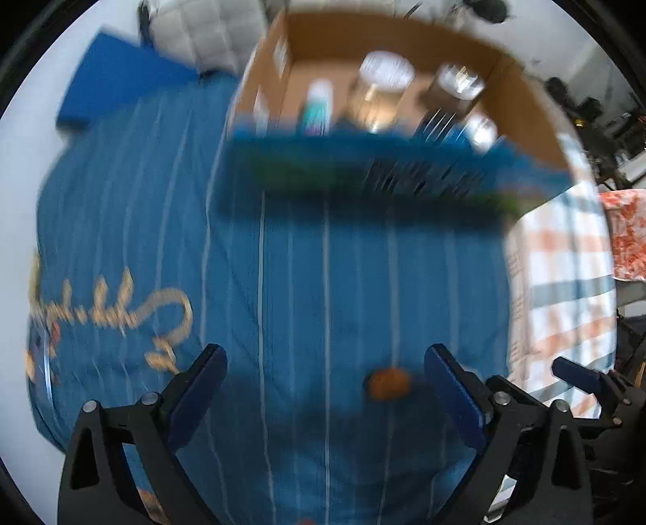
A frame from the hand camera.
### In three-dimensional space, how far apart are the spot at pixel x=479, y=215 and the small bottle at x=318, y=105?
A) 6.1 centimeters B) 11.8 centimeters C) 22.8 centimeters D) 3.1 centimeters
C)

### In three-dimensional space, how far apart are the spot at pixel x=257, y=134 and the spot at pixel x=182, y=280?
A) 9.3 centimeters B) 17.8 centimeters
B)

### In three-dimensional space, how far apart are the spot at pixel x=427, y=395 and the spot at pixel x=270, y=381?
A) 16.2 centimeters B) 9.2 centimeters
A)

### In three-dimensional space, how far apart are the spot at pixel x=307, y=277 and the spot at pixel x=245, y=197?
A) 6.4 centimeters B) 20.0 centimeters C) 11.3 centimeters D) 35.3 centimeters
C)

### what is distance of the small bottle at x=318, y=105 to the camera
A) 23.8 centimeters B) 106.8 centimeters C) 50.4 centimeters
A)

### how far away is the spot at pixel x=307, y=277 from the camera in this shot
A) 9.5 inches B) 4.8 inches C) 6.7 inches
A)

